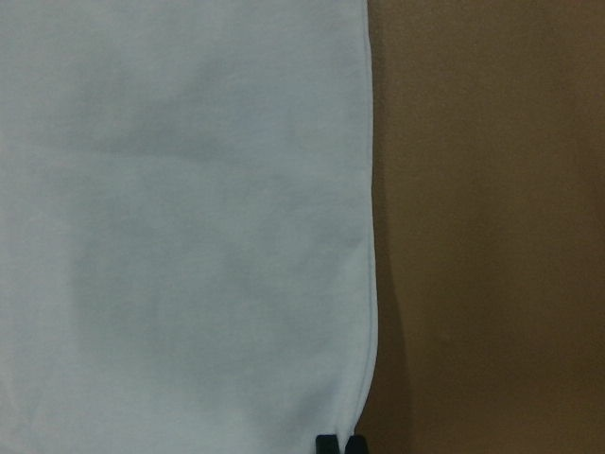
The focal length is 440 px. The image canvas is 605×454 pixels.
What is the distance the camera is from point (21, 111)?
17.0 centimetres

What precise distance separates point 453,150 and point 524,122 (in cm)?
2.8

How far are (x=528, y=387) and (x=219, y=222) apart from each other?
127 mm

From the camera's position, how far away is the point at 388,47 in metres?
0.16

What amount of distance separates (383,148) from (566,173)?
0.07 metres

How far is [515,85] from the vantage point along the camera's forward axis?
16.1 cm

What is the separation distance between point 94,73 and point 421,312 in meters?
0.15

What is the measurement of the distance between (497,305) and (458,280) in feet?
0.05

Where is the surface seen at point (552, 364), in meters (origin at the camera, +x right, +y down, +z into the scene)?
(0.089, 0.050, 0.156)

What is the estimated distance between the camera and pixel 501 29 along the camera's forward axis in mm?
162

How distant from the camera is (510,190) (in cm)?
15.9

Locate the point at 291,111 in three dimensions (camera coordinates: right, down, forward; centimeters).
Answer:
(-0.5, -4.3, 16.5)

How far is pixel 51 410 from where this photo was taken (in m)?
0.17

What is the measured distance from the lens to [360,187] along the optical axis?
0.16 m

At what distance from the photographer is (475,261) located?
0.521 ft

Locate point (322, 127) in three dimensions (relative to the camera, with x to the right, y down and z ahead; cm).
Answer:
(0.7, -3.7, 16.4)

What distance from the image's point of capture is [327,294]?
0.16m
